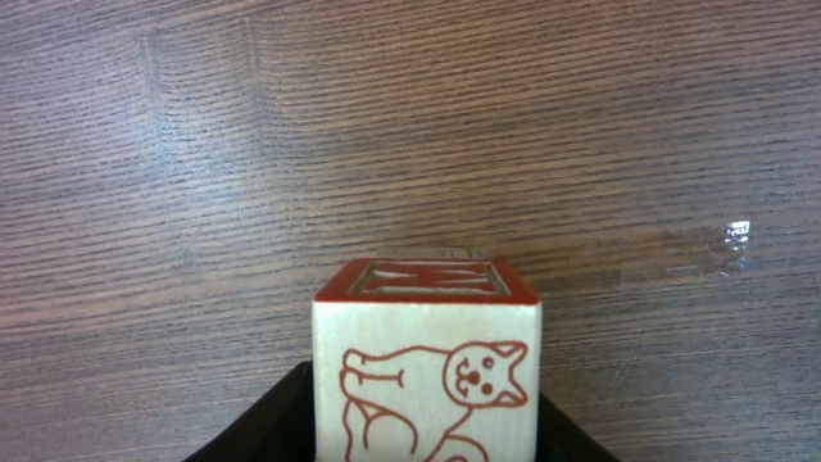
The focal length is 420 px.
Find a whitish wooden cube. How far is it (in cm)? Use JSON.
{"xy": [429, 322], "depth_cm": 5.7}
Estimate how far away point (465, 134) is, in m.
0.14
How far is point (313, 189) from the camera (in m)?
0.15
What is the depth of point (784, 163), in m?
0.14
